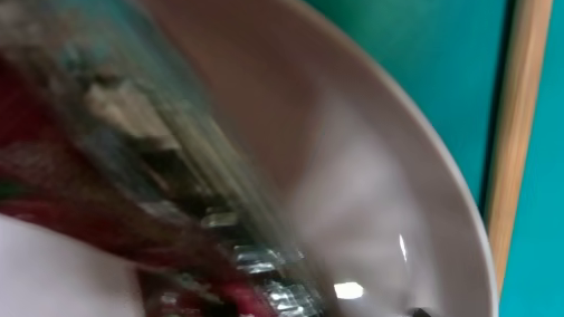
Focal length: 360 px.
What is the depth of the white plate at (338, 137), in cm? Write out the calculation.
True span ~ 3.8 cm
Edge pixels: (280, 198), (422, 116)
Apparent span = sqrt((422 - 280)**2 + (198 - 116)**2) = 164 px
Depth = focal length * true span / apparent span = 360 * 3.8 / 164 = 8.3 cm
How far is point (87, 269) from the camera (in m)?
0.093
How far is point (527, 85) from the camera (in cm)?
8.1
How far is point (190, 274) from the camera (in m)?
0.089
